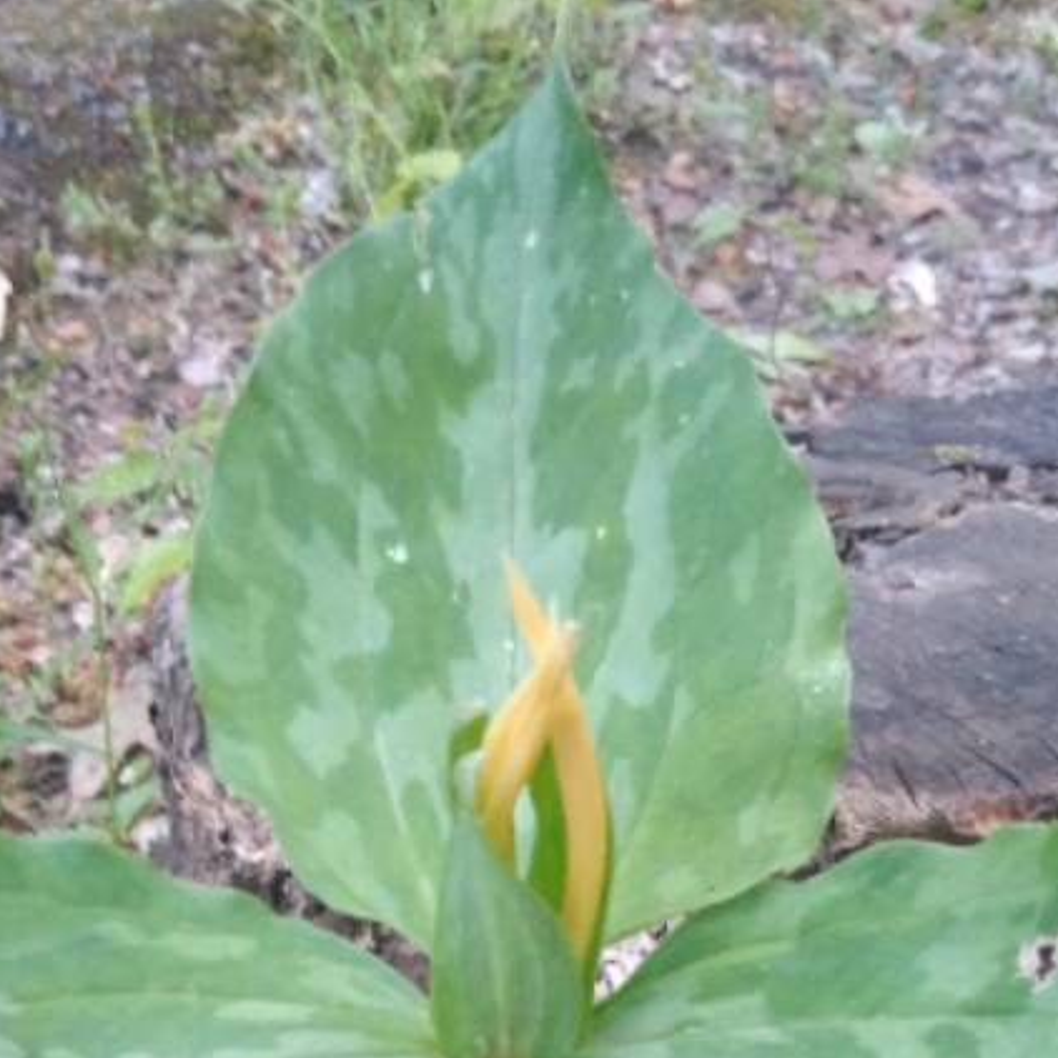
camera to the mottled green leaf at (x=545, y=475) distance pls
I need it in cm.
Answer: About 42.6 cm
Work out how far the yellow flower bud is from the camera's viewpoint. I need it in cm.
Answer: About 38.0 cm
What depth does the camera see the spot at (x=465, y=560) at? I need it in cm.
Answer: About 42.8 cm
From the camera, how far is the spot at (x=873, y=986)? I need it in cm.
Answer: About 40.0 cm
Where along the depth axis is the spot at (x=670, y=527), counting from the camera? I need it in cm.
Answer: About 42.0 cm
